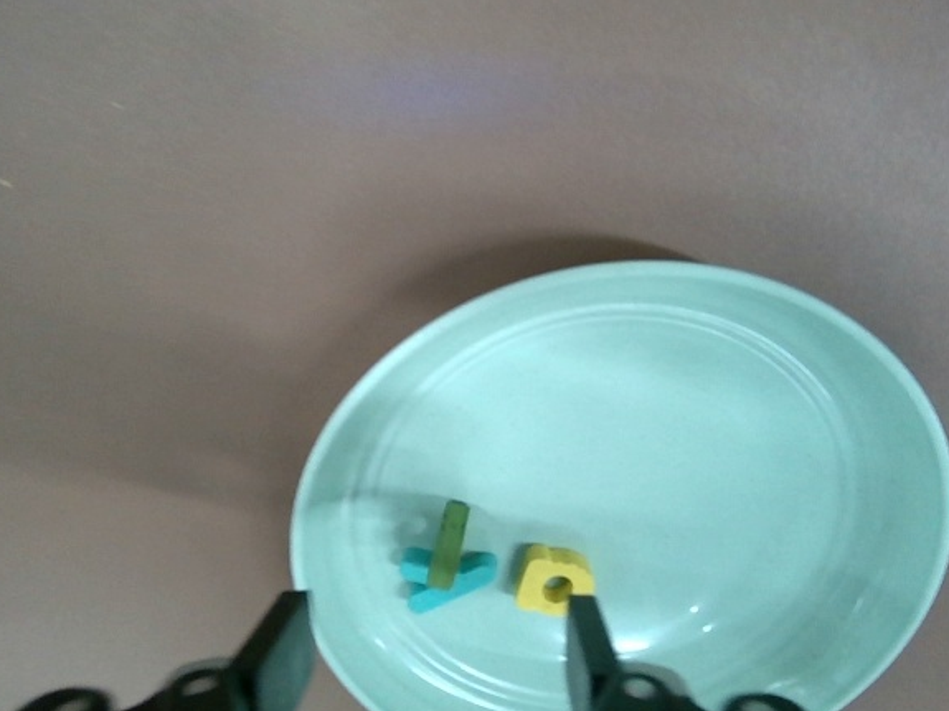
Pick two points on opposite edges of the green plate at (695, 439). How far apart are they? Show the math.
Real size ≈ 19.0 cm
Edges: (295, 580), (946, 441)
Apparent size = √((946 − 295)² + (580 − 441)²) = 666 px
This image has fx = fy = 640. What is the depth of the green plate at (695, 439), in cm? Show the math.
Distance = focal length × real size ÷ apparent size = 640 × 19.0 ÷ 666 = 18.3 cm
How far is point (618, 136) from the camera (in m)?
0.17
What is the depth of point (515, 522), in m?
0.21
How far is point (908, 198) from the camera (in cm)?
17.2
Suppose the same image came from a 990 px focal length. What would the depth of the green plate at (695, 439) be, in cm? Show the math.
Distance = focal length × real size ÷ apparent size = 990 × 19.0 ÷ 666 = 28.2 cm
